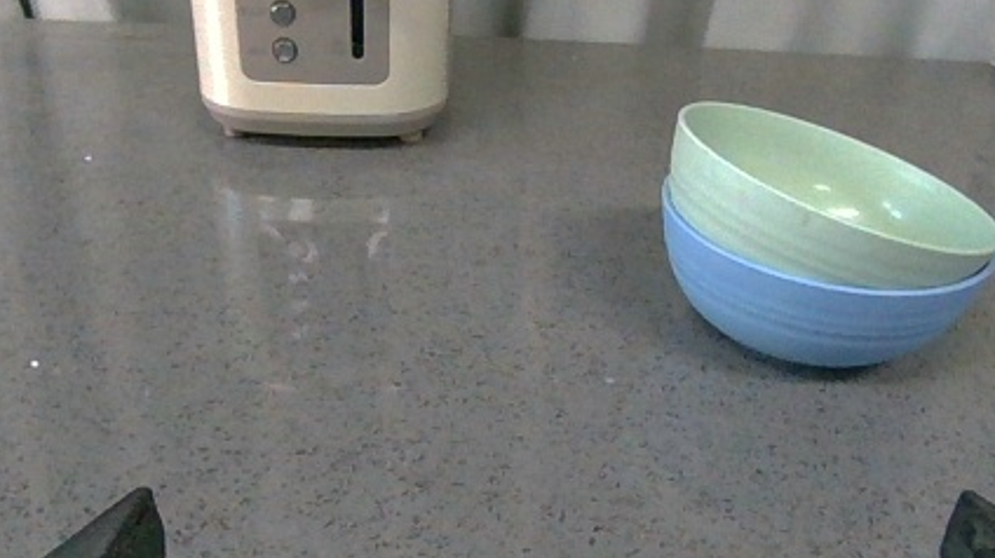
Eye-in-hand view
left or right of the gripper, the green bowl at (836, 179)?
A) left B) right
B
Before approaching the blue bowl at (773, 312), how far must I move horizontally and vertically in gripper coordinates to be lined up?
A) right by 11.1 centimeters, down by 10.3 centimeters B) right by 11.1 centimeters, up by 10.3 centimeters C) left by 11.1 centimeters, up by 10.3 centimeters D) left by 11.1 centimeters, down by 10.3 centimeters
A
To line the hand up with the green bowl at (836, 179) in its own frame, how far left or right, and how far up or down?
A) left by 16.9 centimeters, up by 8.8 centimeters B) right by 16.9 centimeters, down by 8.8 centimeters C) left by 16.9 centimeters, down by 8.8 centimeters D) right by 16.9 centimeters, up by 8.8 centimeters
B
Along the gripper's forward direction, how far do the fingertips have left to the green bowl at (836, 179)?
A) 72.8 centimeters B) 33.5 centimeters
B
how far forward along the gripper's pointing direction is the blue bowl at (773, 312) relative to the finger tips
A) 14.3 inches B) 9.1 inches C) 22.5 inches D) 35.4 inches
B
